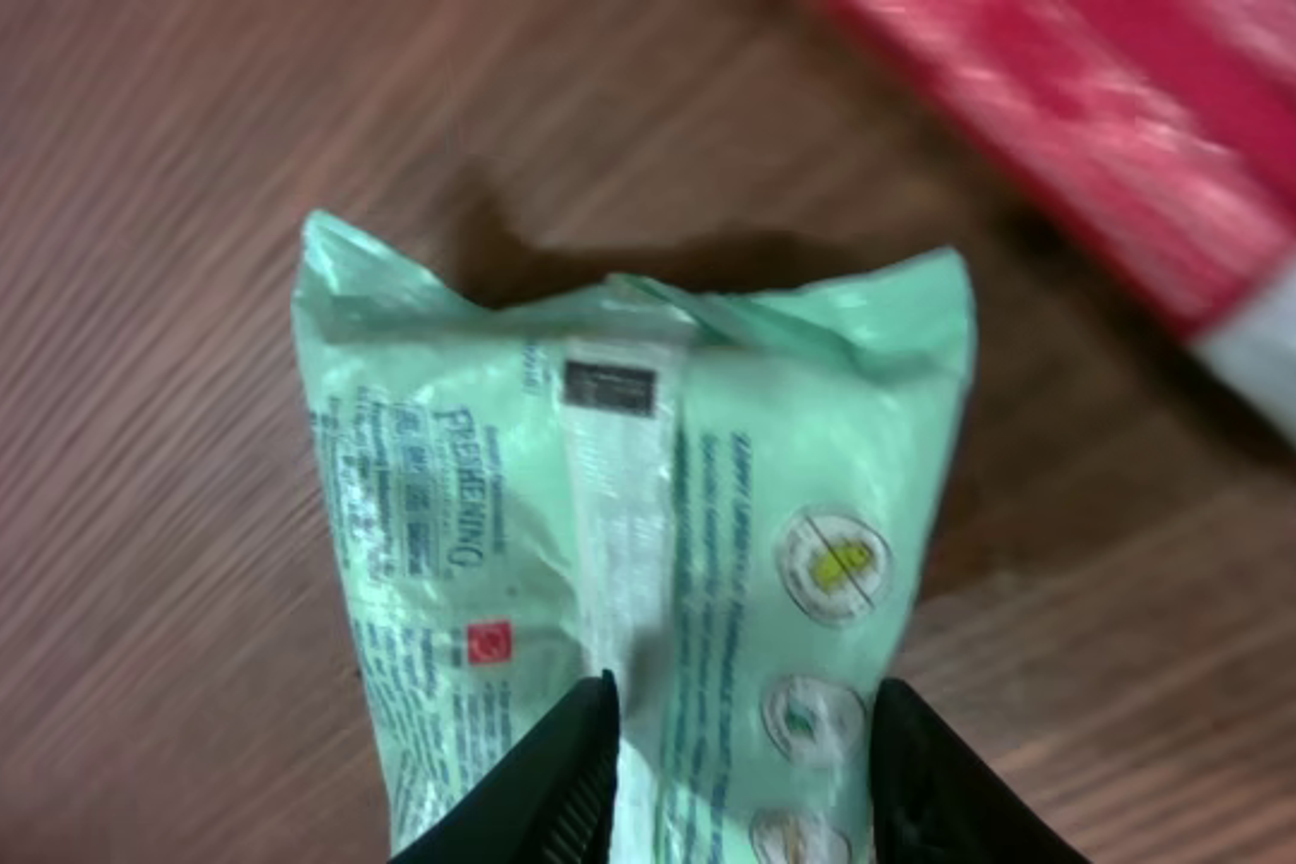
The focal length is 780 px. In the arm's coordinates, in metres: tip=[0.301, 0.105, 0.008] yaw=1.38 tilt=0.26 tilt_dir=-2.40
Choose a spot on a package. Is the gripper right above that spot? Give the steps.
Package: at (1234, 142)
Where the gripper would land: (741, 715)
Gap right in the picture: about 0.046 m
Gap up in the picture: about 0.066 m
Picture right, in the arm's axes = (cos(yaw), sin(yaw)) = (cos(1.38), sin(1.38)) = (0.190, 0.982)
Picture up, in the arm's axes = (-sin(yaw), cos(yaw)) = (-0.982, 0.190)
Move = gap right * picture right + gap up * picture up = 0.046 * (0.190, 0.982) + 0.066 * (-0.982, 0.190) = (-0.056, 0.058) m
Goal = tip + move = (0.301, 0.105) + (-0.056, 0.058) = (0.245, 0.163) m
Length of the move = sqrt((-0.056)^2 + 0.058^2) = 0.081 m
Lined up (within 0.02 m)? 0.081 >= 0.02, so no
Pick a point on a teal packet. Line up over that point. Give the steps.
Teal packet: at (637, 459)
Where the gripper would land: (741, 715)
Gap right in the picture: about -0.011 m
Gap up in the picture: about 0.032 m
Picture right, in the arm's axes = (cos(yaw), sin(yaw)) = (cos(1.38), sin(1.38)) = (0.190, 0.982)
Picture up, in the arm's axes = (-sin(yaw), cos(yaw)) = (-0.982, 0.190)
Move = gap right * picture right + gap up * picture up = -0.011 * (0.190, 0.982) + 0.032 * (-0.982, 0.190) = (-0.034, -0.005) m
Goal = tip + move = (0.301, 0.105) + (-0.034, -0.005) = (0.267, 0.100) m
Length of the move = sqrt((-0.034)^2 + (-0.005)^2) = 0.034 m
Lined up already (within 0.02 m)? 0.034 >= 0.02, so no
